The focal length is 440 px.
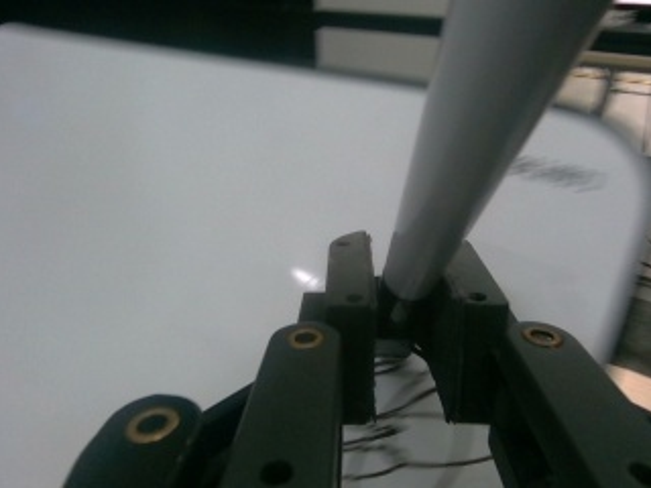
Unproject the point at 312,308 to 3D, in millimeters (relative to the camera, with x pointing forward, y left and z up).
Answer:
(88, 2, -13)

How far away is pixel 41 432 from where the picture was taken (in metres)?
0.162

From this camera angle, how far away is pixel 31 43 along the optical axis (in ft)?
0.909

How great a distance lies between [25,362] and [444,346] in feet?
0.559

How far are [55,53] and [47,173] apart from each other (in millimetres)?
88

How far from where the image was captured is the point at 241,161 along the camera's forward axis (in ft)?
0.570

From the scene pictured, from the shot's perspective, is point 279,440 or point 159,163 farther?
point 159,163

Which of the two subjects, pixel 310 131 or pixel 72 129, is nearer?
pixel 310 131

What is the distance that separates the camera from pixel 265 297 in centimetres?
14.5

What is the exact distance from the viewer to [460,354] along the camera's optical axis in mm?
76

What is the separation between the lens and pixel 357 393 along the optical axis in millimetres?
80

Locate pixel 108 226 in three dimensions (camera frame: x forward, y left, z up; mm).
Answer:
(188, 89, 7)

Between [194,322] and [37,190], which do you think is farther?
[37,190]

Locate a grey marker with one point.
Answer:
(481, 133)

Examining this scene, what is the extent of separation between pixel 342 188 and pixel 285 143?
33mm

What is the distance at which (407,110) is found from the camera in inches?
6.04

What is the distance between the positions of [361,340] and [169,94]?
0.563 feet

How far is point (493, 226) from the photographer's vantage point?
0.413ft
